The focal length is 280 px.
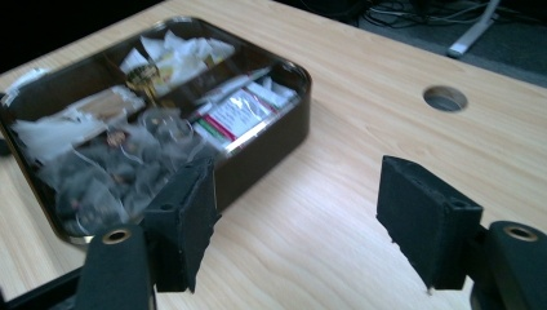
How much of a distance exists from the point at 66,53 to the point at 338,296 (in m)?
0.553

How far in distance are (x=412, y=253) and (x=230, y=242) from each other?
187 millimetres

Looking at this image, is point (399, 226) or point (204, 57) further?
point (204, 57)

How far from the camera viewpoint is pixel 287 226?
252mm

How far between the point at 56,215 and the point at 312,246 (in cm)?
20.4

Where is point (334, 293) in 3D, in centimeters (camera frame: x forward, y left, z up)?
(21.5, -4.8, -10.6)

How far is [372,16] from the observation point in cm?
177.9

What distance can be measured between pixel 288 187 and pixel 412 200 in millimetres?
198

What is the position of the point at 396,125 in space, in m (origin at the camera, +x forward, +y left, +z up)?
(0.317, -0.141, 0.034)

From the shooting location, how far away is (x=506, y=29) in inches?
61.05

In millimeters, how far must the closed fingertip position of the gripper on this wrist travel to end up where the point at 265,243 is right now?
148

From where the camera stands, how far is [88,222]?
0.206 meters

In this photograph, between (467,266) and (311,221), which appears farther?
(311,221)

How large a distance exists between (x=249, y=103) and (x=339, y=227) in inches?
5.67

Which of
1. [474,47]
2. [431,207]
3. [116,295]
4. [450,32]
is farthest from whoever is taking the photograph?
[450,32]

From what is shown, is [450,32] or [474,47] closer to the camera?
[474,47]

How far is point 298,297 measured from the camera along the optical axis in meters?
0.215

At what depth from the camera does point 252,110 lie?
0.890ft

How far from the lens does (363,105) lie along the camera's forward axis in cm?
34.2

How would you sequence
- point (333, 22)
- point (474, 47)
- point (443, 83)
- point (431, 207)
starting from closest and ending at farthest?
point (431, 207)
point (443, 83)
point (333, 22)
point (474, 47)

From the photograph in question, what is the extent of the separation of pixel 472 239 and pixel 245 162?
0.627ft

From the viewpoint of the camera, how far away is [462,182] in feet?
0.876

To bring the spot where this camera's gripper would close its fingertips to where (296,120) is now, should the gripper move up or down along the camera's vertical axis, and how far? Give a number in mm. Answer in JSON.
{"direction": "up", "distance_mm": 42}

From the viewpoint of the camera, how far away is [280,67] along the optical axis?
11.98 inches

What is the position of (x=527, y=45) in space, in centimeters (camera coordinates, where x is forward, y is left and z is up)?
(144.5, -132.1, 57.0)

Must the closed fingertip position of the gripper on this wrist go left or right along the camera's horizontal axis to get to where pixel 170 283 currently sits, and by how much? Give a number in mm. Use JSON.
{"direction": "left", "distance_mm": 35}

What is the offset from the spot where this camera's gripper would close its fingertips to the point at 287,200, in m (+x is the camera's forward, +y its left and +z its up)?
(0.155, -0.005, -0.035)
